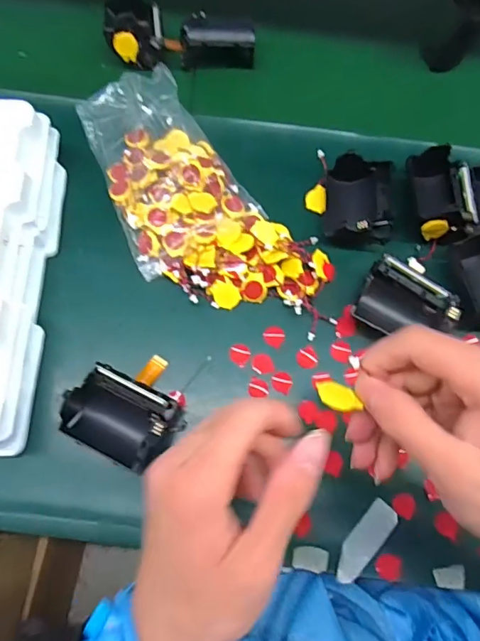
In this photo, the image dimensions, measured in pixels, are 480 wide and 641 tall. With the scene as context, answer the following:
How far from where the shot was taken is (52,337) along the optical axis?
37.3 cm

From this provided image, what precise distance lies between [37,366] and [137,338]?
0.08 metres

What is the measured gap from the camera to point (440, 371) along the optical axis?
8.68 inches

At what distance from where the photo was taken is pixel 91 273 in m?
0.39

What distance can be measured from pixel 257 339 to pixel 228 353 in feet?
0.09

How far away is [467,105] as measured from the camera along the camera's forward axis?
1.785 feet

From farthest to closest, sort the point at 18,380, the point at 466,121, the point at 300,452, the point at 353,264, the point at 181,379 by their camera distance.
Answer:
the point at 466,121 → the point at 353,264 → the point at 181,379 → the point at 18,380 → the point at 300,452

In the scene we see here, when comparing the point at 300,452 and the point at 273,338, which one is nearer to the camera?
the point at 300,452

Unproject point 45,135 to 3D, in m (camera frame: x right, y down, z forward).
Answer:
(-0.153, -0.145, 0.371)

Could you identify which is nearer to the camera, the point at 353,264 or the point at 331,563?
the point at 331,563

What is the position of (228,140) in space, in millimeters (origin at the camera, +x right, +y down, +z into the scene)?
(-10, -160, 419)

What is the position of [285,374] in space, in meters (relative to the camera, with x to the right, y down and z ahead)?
(0.035, 0.042, 0.366)

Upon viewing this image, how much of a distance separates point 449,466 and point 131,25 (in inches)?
17.13

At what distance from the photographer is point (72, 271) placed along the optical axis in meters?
0.39

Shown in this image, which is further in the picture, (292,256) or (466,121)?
(466,121)

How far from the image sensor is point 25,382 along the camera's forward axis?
0.34 m

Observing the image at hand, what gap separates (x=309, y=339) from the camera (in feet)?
1.22

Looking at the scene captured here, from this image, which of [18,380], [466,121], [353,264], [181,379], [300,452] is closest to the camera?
[300,452]

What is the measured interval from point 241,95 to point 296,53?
6.7 centimetres

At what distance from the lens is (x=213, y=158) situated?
398mm

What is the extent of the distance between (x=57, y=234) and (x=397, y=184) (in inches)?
11.32

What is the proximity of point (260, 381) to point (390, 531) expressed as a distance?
13.9 centimetres

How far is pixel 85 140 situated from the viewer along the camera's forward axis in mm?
404
